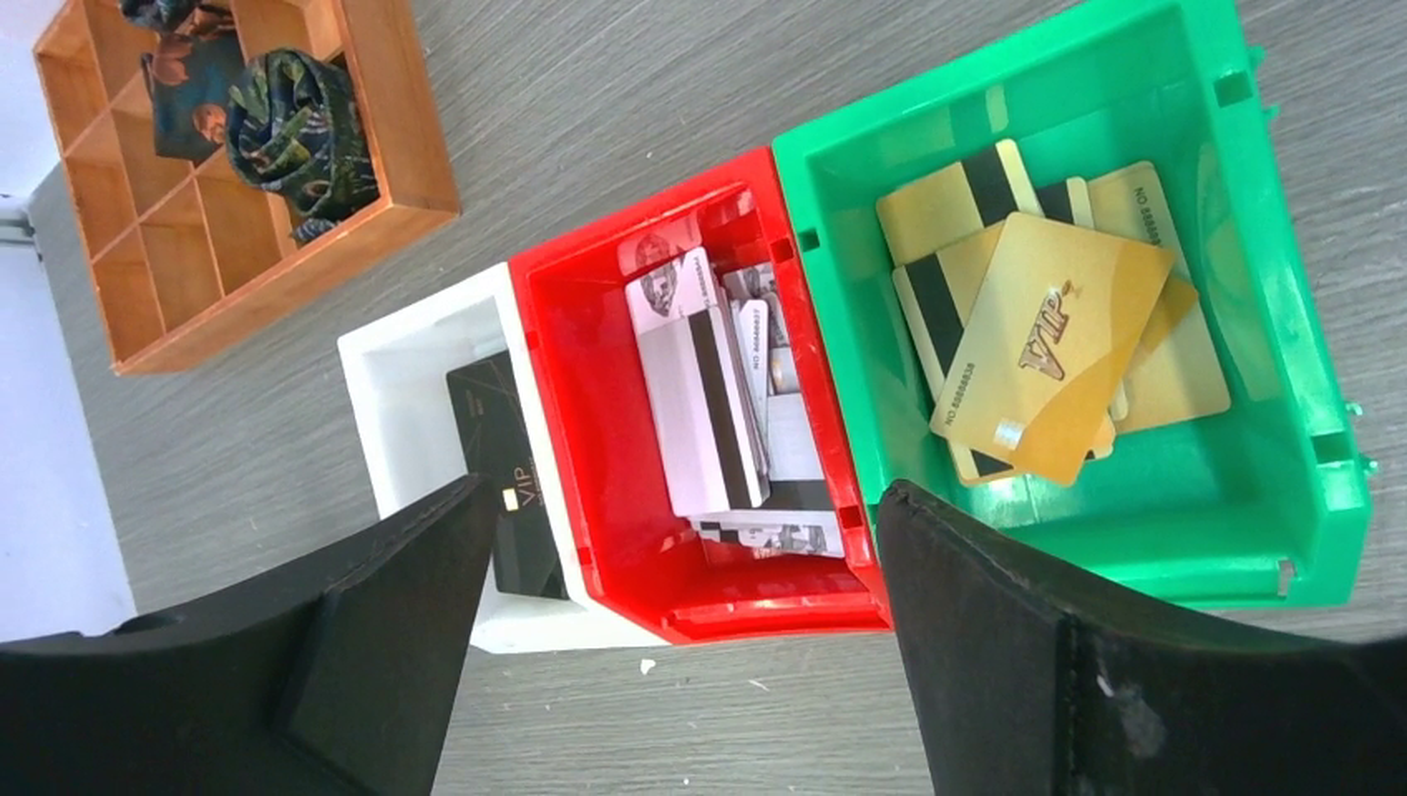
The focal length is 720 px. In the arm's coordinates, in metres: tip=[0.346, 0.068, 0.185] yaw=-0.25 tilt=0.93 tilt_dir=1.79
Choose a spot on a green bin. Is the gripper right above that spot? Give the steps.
Green bin: at (1213, 514)
Spot straight below the gripper: (834, 444)
Offset right in the picture ≈ 0.107 m
Offset up in the picture ≈ -0.024 m
Picture right, in the arm's axes = (cos(yaw), sin(yaw)) = (cos(-0.25), sin(-0.25)) = (0.969, -0.247)
Picture up, in the arm's axes = (-sin(yaw), cos(yaw)) = (0.247, 0.969)
Move = offset right × picture right + offset up × picture up = 0.107 × (0.969, -0.247) + (-0.024) × (0.247, 0.969) = (0.098, -0.050) m
Goal = tip + move = (0.346, 0.068) + (0.098, -0.050) = (0.444, 0.018) m
Distance to move = √(0.098² + (-0.050)²) = 0.110 m
Lined up (within 0.02 m)? 0.110 ≥ 0.02, so no
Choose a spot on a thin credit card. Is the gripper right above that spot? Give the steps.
Thin credit card: at (1072, 286)
Spot straight below the gripper: (834, 444)
Offset right in the picture ≈ 0.063 m
Offset up in the picture ≈ 0.052 m
Picture right, in the arm's axes = (cos(yaw), sin(yaw)) = (cos(-0.25), sin(-0.25)) = (0.969, -0.247)
Picture up, in the arm's axes = (-sin(yaw), cos(yaw)) = (0.247, 0.969)
Move = offset right × picture right + offset up × picture up = 0.063 × (0.969, -0.247) + 0.052 × (0.247, 0.969) = (0.074, 0.035) m
Goal = tip + move = (0.346, 0.068) + (0.074, 0.035) = (0.420, 0.103) m
Distance to move = √(0.074² + 0.035²) = 0.082 m
Lined up (within 0.02 m)? 0.082 ≥ 0.02, so no
